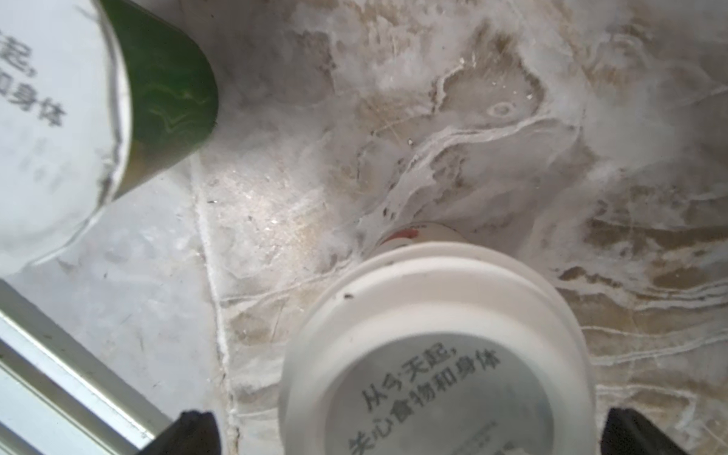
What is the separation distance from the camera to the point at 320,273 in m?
0.16

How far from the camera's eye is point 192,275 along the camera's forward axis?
0.551 feet

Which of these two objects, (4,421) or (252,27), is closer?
(252,27)

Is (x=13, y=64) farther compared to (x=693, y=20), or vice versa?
(x=693, y=20)

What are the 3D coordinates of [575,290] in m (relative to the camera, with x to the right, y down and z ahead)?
(0.084, 0.023, 0.155)

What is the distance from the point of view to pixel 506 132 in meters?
0.14

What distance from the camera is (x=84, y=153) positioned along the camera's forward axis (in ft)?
0.29

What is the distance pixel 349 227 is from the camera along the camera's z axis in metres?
0.16

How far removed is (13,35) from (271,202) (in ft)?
0.27

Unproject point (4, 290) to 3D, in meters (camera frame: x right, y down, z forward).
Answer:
(-0.137, 0.022, 0.178)

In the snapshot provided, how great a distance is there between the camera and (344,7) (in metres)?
0.14

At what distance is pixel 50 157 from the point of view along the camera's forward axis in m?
0.09

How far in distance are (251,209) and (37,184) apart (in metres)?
0.07

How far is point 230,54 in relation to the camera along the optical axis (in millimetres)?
145

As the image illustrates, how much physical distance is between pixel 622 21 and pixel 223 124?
0.14m

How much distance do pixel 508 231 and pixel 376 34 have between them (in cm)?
8.3

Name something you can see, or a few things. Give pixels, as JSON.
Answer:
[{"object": "lidded cup", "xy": [439, 402]}]

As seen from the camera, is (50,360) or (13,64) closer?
(13,64)
